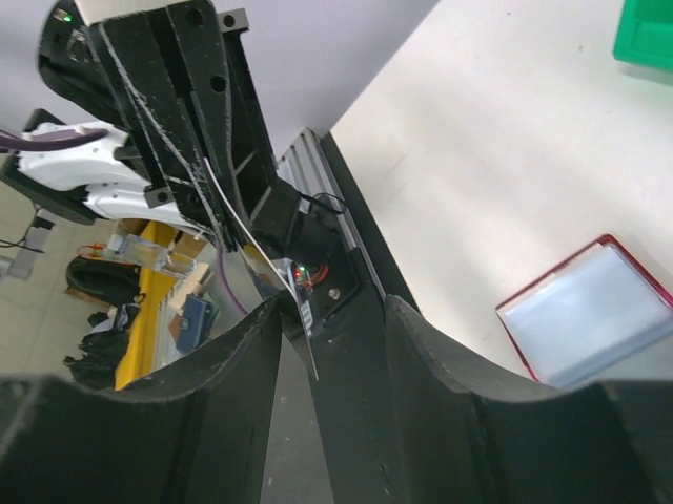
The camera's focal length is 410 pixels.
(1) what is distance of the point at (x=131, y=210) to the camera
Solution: 19.2 inches
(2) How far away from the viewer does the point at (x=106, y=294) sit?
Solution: 100.7 inches
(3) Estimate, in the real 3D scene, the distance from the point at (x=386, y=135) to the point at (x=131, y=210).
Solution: 13.6 inches
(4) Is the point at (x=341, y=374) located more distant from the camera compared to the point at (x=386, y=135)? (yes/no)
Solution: no
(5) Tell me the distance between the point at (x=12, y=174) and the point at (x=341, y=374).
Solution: 16.4 inches
